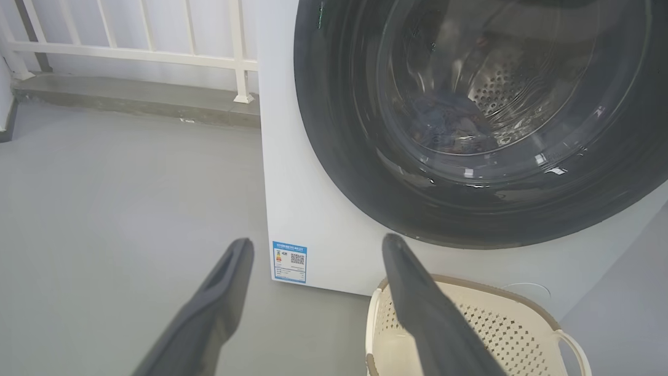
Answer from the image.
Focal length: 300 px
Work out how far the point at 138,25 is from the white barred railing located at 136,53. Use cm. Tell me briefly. The distance from the point at 138,25 to the white barred railing located at 136,53 is 10.3cm.
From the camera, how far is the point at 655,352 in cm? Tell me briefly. The camera is separated from the point at 655,352 by 53.2cm.
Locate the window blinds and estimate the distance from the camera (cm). This photo doesn't show any window blinds.
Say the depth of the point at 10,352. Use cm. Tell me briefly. In camera coordinates, the point at 10,352 has a depth of 45.2cm.
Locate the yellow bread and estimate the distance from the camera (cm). I don't see a yellow bread.
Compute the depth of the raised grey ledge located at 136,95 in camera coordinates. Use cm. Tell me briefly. Looking through the camera, the raised grey ledge located at 136,95 is about 115.1cm away.
